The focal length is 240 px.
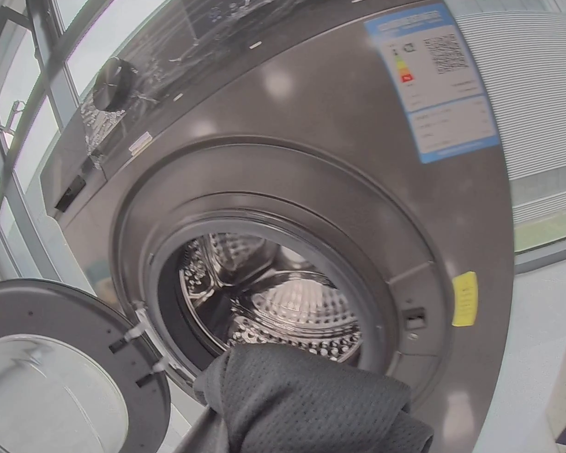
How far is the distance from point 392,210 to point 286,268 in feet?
1.313

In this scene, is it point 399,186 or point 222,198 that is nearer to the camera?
point 399,186

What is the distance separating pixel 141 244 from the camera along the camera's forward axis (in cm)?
28.3

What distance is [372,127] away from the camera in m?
0.171

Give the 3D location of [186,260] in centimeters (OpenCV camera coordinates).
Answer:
(-14.9, 5.0, 34.8)

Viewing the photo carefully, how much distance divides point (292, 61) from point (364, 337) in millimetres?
255

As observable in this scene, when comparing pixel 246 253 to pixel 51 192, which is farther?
pixel 246 253

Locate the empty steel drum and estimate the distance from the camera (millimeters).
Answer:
[260, 291], 616 millimeters

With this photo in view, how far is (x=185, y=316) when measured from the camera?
37.6 centimetres

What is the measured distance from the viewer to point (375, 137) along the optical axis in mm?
173

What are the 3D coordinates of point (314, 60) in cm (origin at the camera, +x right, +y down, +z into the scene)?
(2.7, -12.4, 16.5)

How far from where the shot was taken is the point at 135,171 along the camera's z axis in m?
0.236

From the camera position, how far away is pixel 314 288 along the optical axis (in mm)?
567

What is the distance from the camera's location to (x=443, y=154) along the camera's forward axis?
0.163m

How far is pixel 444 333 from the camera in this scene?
19.9 cm

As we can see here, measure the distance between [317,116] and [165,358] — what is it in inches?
16.54

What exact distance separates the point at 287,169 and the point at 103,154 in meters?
0.220

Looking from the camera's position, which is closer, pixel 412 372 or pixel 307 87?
pixel 307 87
